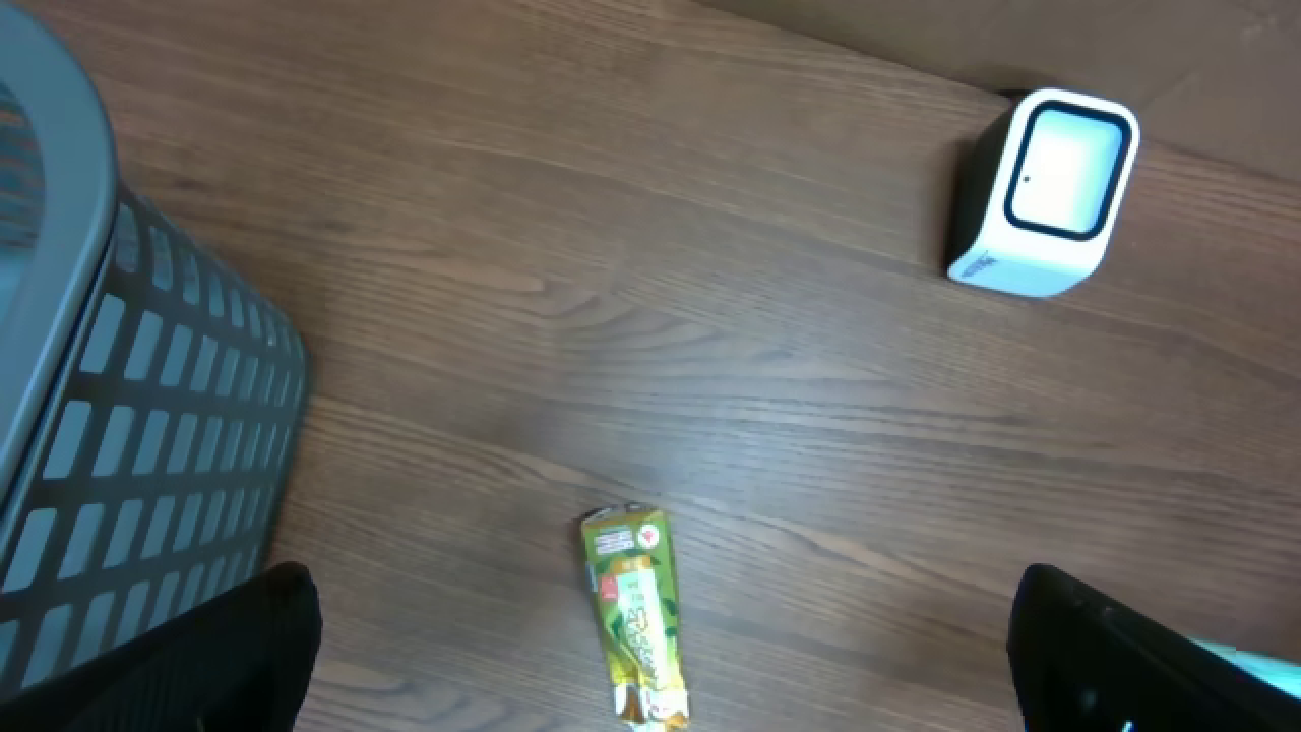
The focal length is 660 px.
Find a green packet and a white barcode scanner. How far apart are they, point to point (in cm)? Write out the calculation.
Green packet: pixel (625, 529), depth ~ 41.7 cm
White barcode scanner: pixel (1045, 169), depth ~ 44.0 cm
Difference in the image plane ~ 36.7 cm
Depth difference = 44.0 - 41.7 = 2.3 cm
Distance = sqrt(difference in the image plane**2 + depth difference**2) = sqrt(36.7**2 + 2.3**2) = 36.8 cm
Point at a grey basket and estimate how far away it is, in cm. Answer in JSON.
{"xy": [151, 356], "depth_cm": 24.9}
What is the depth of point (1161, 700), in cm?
6.4
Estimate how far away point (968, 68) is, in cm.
51.5
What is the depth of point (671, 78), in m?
0.510
